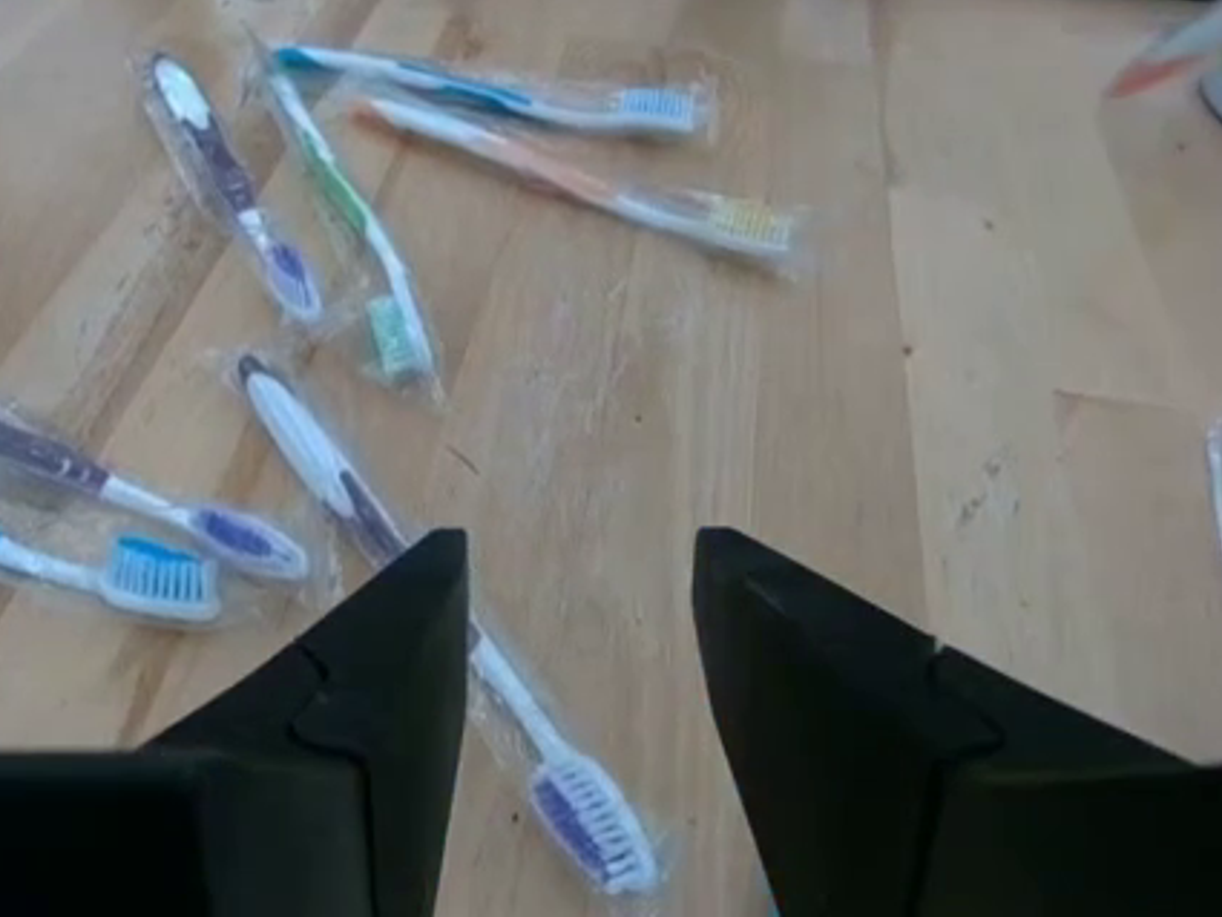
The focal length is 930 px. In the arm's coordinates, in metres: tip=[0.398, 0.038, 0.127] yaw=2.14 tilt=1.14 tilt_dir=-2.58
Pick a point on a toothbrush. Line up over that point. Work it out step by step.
Toothbrush: pixel (156, 582)
Where the gripper would land: (523, 897)
Error right in the picture: about -0.090 m
Error up in the picture: about 0.066 m
Picture right, in the arm's axes = (cos(yaw), sin(yaw)) = (cos(2.14), sin(2.14)) = (-0.539, 0.842)
Picture up, in the arm's axes = (-sin(yaw), cos(yaw)) = (-0.842, -0.539)
Move = error right * picture right + error up * picture up = -0.090 * (-0.539, 0.842) + 0.066 * (-0.842, -0.539) = (-0.007, -0.111) m
Goal = tip + move = (0.398, 0.038) + (-0.007, -0.111) = (0.391, -0.073) m
Length of the move = sqrt((-0.007)^2 + (-0.111)^2) = 0.111 m
Lined up to begin with (within 0.02 m)? 0.111 >= 0.02, so no
